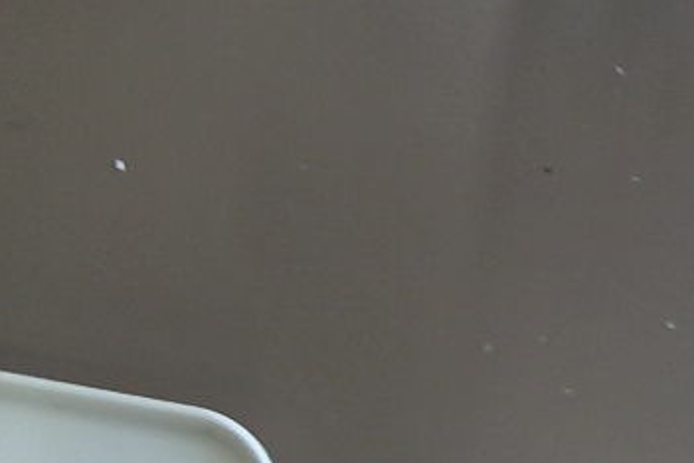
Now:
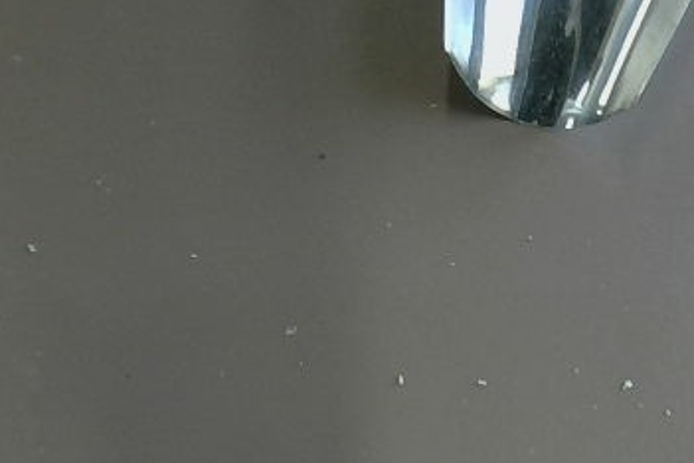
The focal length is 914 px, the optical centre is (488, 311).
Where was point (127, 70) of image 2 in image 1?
[674, 419]
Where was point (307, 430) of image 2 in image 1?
out of view
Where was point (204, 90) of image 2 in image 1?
out of view
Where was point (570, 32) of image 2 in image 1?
out of view
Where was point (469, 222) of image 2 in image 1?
out of view
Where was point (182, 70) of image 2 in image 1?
out of view
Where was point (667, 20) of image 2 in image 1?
out of view
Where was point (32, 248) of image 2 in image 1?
out of view
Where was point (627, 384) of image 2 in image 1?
out of view
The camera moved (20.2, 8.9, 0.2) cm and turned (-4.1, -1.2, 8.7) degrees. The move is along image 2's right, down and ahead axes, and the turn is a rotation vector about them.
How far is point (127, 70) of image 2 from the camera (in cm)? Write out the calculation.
In image 1: (674, 419)
Lens distortion: small
Without the rotation = (674, 419) rotated by (4.1, 1.2, -8.7) degrees = (702, 323)
Disparity in x = 702 − 127 = 575 px
Pixels from centre = 702 − 488 = 214 px
Depth = (focal length × move right − pixels from centre × move ahead) / disparity = (914 × 20.2 − 214 × 0.2) / 575 = (18462.8 − 42.8) / 575 = 18420 / 575 = 32.0 cm
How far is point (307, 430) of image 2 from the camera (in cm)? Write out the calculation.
In image 1: out of view, so can't triangulate
Depth by eye ≈ 32.6 cm
